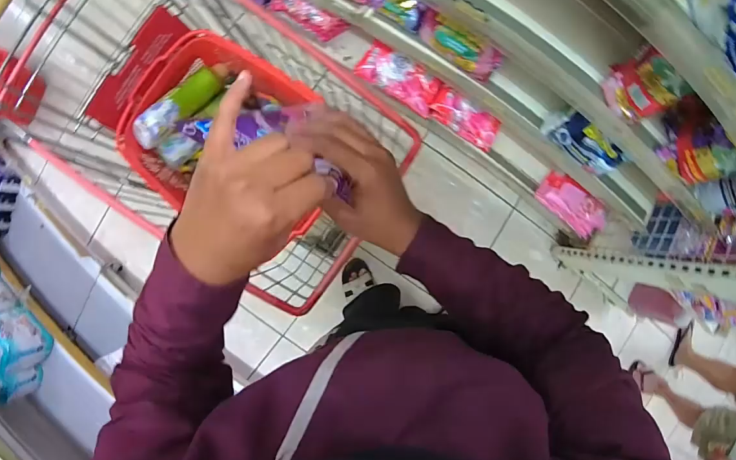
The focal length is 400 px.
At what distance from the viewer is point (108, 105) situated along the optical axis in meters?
0.589

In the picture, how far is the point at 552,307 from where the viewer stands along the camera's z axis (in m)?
0.338

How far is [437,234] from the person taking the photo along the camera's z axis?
0.357 meters

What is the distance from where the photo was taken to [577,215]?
1.129 m

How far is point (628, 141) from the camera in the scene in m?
0.631

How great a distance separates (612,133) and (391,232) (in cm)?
58.8

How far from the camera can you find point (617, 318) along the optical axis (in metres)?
1.457

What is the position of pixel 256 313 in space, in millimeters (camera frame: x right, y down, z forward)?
(-361, 285, 1265)

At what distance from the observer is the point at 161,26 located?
587 mm

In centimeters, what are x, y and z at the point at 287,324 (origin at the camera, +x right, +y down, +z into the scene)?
(-27.4, 33.8, 135.2)

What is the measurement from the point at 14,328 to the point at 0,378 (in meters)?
0.153

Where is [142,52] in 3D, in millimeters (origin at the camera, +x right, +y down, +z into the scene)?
(-410, -318, 587)

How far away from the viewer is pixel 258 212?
0.210m

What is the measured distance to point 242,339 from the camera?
129.4 centimetres
